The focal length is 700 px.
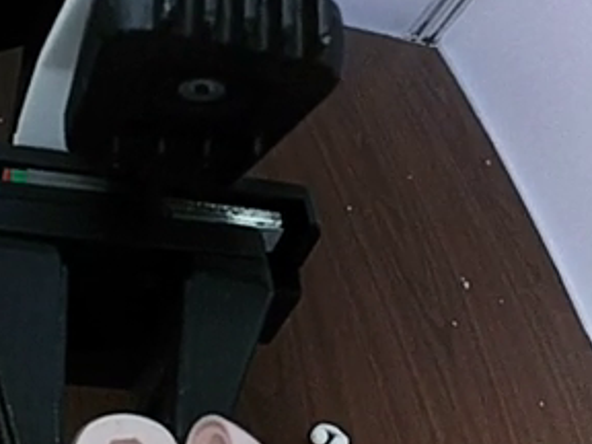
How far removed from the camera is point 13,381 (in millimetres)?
123

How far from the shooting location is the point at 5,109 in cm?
49.9

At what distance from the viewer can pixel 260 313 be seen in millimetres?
152

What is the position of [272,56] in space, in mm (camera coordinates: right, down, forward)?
(-3, -22, 90)

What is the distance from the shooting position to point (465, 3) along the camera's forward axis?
3.037ft

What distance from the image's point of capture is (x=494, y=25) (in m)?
0.884

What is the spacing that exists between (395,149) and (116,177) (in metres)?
0.605

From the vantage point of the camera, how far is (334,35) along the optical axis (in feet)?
0.306

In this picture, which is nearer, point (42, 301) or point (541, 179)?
point (42, 301)

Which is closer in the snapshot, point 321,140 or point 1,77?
point 1,77

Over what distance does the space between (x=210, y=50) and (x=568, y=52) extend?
806mm

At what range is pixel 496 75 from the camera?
88.5cm

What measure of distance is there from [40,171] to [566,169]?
75.7cm

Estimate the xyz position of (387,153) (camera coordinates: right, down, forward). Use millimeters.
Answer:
(96, -71, 723)

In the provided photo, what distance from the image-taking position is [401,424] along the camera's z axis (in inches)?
20.85

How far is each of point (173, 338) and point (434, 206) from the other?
59.2cm

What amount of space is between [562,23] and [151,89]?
0.815 metres

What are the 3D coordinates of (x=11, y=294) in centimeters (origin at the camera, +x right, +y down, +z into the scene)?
(-5.6, 1.5, 12.9)

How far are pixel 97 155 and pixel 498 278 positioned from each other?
2.079 feet

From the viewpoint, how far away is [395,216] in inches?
26.35

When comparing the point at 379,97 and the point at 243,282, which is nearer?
the point at 243,282

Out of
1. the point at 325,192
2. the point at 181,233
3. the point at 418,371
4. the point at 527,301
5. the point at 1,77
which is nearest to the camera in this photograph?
the point at 181,233

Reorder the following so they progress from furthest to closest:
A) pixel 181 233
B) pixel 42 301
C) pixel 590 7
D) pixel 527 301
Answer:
pixel 590 7
pixel 527 301
pixel 181 233
pixel 42 301
